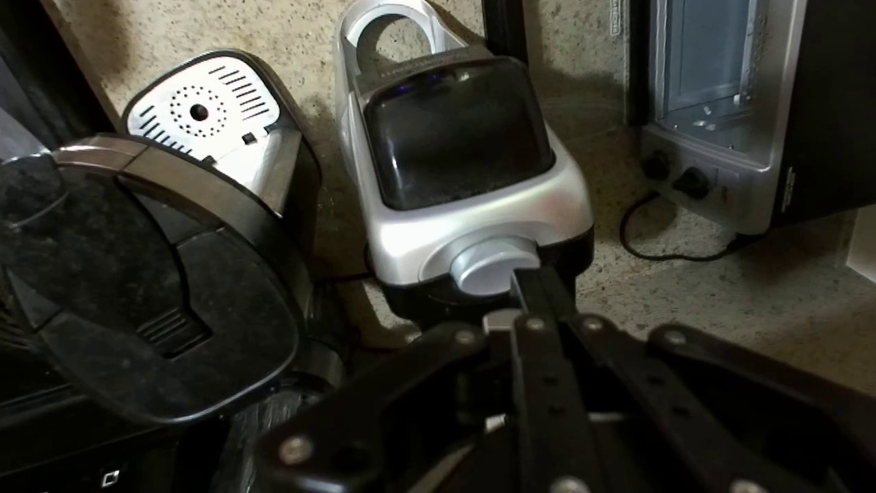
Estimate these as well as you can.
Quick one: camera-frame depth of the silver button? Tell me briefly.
The camera is 21.9 cm from the silver button.
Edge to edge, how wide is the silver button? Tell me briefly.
Something like 2.5 cm.
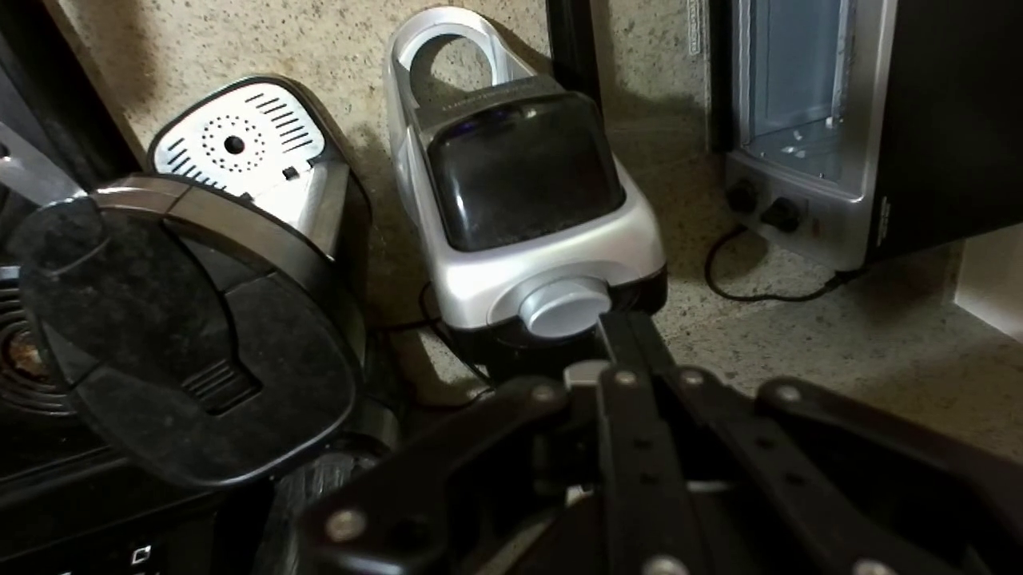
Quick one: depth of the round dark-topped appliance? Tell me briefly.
The camera is 33.7 cm from the round dark-topped appliance.
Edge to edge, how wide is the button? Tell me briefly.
Something like 2.5 cm.
